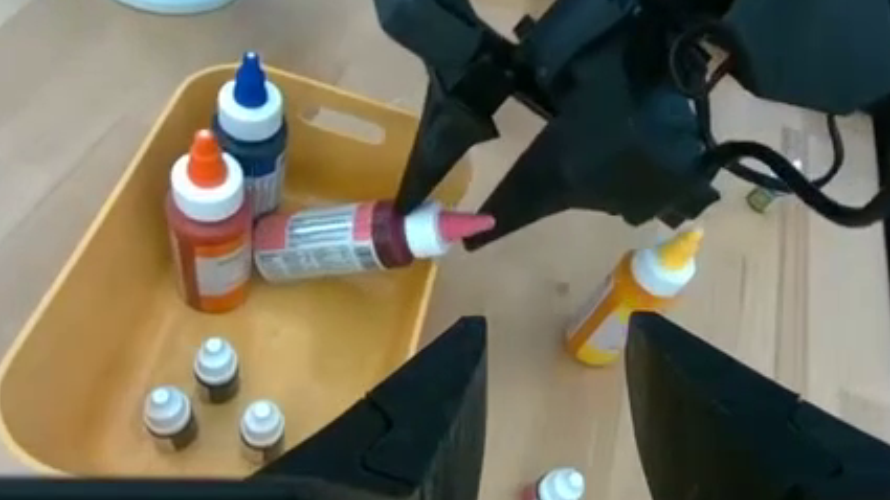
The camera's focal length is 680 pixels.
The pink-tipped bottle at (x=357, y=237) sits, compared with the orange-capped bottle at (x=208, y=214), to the right in the photo.
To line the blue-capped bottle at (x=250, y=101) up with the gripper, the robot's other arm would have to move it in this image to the right.
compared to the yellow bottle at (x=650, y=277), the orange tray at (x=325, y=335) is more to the left in this shot.
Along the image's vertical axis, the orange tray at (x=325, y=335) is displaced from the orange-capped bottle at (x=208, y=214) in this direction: down.
